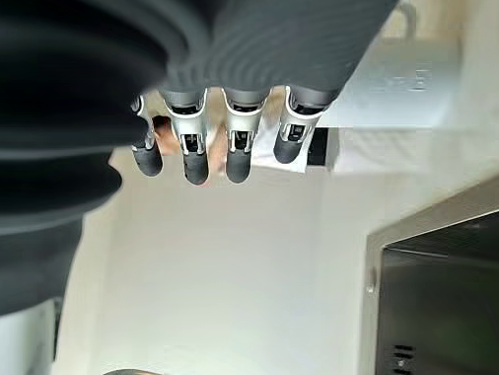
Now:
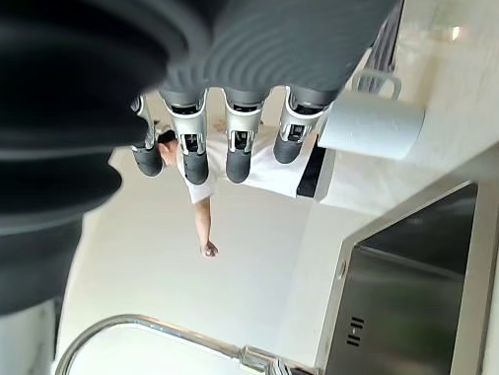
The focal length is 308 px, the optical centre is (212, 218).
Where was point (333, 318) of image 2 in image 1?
[371, 346]
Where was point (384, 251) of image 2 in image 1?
[429, 252]
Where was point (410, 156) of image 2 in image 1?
[449, 121]
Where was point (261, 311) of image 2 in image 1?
[291, 304]
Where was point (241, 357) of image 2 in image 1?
out of view
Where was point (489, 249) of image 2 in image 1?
out of view
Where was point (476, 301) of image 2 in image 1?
out of view
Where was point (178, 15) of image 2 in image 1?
on the gripper
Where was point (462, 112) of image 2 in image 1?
out of view
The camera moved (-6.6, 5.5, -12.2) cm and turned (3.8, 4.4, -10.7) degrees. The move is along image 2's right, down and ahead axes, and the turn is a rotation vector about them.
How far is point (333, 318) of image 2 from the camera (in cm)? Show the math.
In image 1: (371, 346)
Lens distortion: small
With the camera's turn undone = (371, 346) rotated by (-3.8, -4.4, 10.7) degrees = (319, 391)
Disparity in y = 391 - 318 = 73 px
Pixels from centre = 391 - 218 = 173 px
Depth = (focal length * move down - pixels from centre * move ahead) / disparity = (308 * 5.5 - 173 * (-12.2)) / 73 = (1694 - (-2110.6)) / 73 = 3804.6 / 73 = 52.1 cm
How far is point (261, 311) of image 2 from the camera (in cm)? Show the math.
In image 1: (291, 304)
Lens distortion: small
With the camera's turn undone = (291, 304) rotated by (-3.8, -4.4, 10.7) degrees = (249, 336)
Disparity in y = 336 - 311 = 25 px
Pixels from centre = 336 - 218 = 118 px
Depth = (focal length * move down - pixels from centre * move ahead) / disparity = (308 * 5.5 - 118 * (-12.2)) / 25 = (1694 - (-1439.6)) / 25 = 3133.6 / 25 = 125.3 cm
